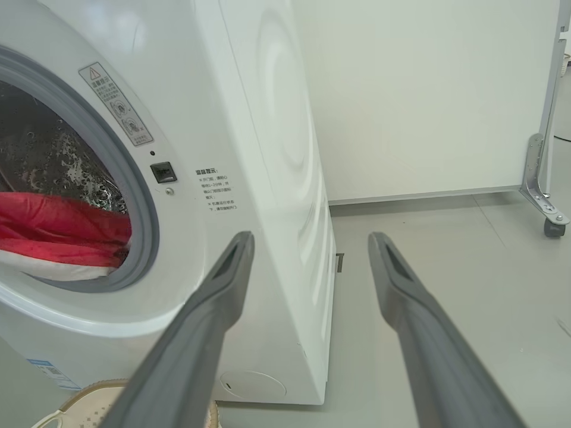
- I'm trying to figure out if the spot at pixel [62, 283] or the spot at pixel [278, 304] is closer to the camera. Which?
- the spot at pixel [278, 304]
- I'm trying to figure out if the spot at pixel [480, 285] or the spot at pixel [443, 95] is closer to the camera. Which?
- the spot at pixel [480, 285]
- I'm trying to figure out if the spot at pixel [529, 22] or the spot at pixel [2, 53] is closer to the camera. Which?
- the spot at pixel [2, 53]
